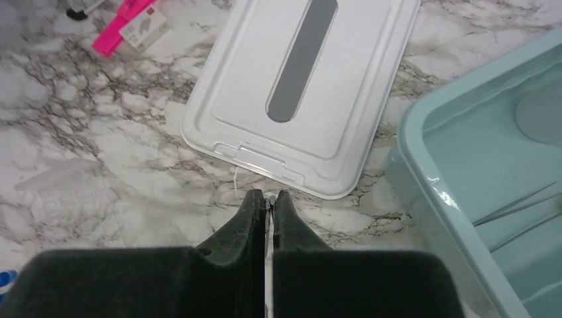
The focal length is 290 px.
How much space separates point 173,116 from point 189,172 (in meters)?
0.073

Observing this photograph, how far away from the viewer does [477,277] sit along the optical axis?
0.177 m

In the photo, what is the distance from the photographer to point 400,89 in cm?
34.0

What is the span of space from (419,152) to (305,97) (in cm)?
17.0

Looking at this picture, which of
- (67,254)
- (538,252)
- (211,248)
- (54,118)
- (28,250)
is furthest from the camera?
(54,118)

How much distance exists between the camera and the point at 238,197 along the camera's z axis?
330 mm

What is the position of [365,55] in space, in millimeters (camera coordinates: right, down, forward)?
(96, -121, 332)

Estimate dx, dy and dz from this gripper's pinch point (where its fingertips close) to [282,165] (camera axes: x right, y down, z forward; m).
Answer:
(0.005, -0.014, 0.170)

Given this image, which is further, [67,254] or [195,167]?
[195,167]

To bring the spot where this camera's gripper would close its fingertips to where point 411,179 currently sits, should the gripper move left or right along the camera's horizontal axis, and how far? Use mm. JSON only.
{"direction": "right", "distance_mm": 108}

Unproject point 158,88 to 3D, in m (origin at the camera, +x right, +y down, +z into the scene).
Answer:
(-0.154, -0.090, 0.355)

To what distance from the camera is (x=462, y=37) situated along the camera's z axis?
1.137 ft

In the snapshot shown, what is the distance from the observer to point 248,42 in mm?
343

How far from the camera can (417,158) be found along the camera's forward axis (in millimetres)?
183

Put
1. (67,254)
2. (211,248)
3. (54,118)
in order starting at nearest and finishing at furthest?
(67,254) → (211,248) → (54,118)

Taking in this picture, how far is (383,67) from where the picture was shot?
32.7 centimetres

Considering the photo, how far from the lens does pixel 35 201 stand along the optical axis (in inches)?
13.43

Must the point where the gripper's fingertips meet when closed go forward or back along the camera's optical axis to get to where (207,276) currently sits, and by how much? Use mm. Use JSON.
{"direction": "back", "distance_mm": 108}

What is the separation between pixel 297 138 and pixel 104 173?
234 mm

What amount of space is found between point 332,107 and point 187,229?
21.4cm

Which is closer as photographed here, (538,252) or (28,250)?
(538,252)

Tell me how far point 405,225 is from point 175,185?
265 millimetres

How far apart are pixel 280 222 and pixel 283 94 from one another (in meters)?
0.250

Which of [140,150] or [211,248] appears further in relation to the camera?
[140,150]

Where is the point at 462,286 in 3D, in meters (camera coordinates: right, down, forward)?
(0.164, 0.115, 0.259)

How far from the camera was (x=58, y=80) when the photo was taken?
0.364 metres

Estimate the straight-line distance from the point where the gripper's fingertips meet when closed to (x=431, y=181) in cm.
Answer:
10.3
